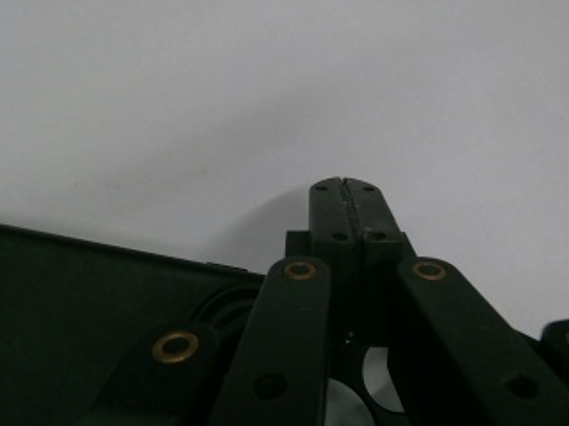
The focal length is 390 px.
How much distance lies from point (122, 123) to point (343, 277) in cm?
8.4

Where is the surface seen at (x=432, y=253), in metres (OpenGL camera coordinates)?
(0.045, -0.012, -0.114)

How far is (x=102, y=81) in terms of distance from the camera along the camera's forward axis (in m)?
0.124

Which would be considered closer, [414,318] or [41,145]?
[414,318]

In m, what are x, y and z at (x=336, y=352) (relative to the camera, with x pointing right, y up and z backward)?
(0.011, -0.029, -0.080)

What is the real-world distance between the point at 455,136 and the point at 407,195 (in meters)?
0.031

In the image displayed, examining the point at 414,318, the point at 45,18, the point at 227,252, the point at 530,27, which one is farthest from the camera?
the point at 530,27

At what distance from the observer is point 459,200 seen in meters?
0.121

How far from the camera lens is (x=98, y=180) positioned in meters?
0.113

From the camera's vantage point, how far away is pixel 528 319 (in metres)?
0.109

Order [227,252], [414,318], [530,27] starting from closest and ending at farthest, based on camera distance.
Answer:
[414,318], [227,252], [530,27]

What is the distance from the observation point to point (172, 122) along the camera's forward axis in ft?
0.398

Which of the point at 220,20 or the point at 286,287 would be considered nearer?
the point at 286,287

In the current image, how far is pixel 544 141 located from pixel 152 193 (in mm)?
134

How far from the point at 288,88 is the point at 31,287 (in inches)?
3.57

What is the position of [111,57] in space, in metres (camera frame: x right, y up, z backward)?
(-0.055, 0.049, -0.127)

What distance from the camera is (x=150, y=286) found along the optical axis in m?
0.084

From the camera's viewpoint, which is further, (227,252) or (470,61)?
(470,61)

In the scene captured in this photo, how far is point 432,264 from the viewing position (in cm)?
7.3

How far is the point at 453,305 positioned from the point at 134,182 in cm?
9.1

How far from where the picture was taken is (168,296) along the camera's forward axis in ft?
0.275

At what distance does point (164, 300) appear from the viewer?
83 mm

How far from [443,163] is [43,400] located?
12.2cm
